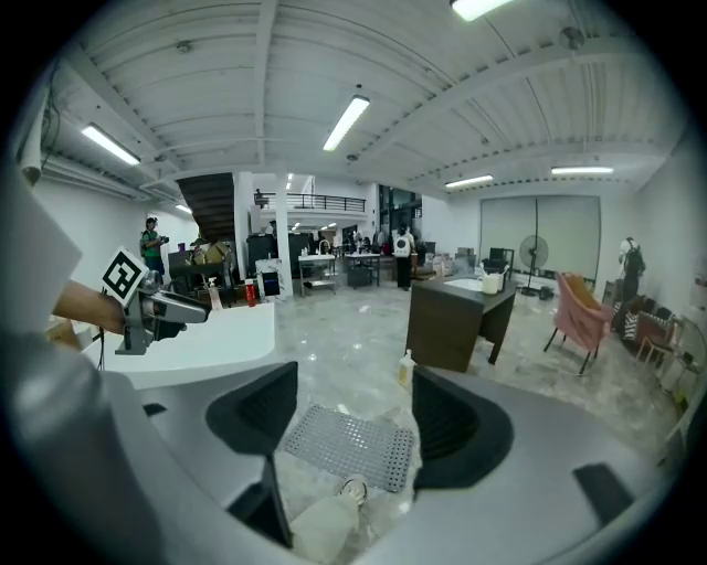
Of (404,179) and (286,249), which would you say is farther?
(404,179)

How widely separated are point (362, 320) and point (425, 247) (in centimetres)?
442.0

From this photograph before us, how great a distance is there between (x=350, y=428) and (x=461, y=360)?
739 mm

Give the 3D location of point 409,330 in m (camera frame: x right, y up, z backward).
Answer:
(0.351, -0.326, -1.109)

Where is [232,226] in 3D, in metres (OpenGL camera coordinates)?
(-3.329, 1.510, -3.633)

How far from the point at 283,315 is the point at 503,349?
2902 mm

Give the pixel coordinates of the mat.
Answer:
(350, 444)

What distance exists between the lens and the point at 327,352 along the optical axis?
1542 mm

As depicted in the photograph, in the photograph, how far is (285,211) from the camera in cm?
302.2

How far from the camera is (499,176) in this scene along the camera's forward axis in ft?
9.63

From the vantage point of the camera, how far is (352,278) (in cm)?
415.2

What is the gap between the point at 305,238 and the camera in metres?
3.51

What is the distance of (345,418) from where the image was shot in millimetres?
853

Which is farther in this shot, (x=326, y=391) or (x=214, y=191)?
(x=214, y=191)

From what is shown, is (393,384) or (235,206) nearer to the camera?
(393,384)

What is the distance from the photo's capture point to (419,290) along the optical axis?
1000 millimetres

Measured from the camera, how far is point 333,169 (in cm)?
332.9

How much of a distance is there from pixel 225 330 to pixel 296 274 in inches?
112.86
